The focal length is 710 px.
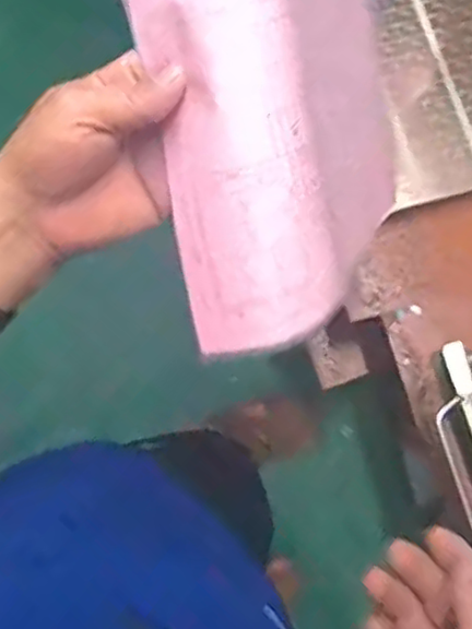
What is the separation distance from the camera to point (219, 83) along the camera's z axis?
349mm

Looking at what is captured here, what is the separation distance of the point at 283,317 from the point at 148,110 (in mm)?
135

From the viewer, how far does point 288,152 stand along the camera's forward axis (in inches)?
14.42

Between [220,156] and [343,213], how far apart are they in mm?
112

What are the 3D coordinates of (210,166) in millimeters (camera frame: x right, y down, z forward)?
(-14, -79, 370)

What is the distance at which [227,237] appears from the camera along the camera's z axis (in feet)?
1.264

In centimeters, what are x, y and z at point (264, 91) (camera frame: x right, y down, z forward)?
(1.4, -11.3, 34.7)

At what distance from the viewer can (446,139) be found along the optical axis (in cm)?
84.6

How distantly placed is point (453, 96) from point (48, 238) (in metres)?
0.633

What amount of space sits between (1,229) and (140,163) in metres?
0.080

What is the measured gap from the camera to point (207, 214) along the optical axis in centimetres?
38.4

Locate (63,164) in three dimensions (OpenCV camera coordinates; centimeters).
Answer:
(-9.0, -8.0, 37.3)

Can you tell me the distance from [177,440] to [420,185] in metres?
0.407

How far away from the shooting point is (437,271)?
0.881 m

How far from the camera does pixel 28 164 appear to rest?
0.372 meters

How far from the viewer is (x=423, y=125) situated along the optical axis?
850 millimetres

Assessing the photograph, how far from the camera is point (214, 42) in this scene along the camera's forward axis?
0.340m
